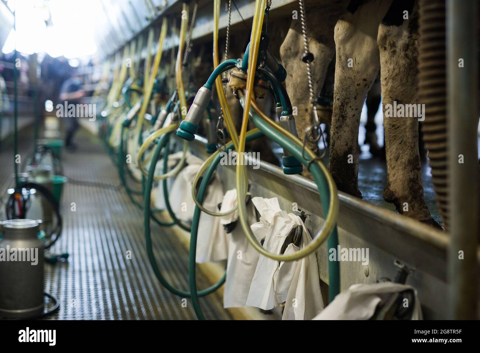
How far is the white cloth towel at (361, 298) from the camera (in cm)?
127.1
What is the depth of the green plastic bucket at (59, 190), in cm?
452.7
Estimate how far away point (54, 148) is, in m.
5.926
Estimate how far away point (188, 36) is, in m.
2.748
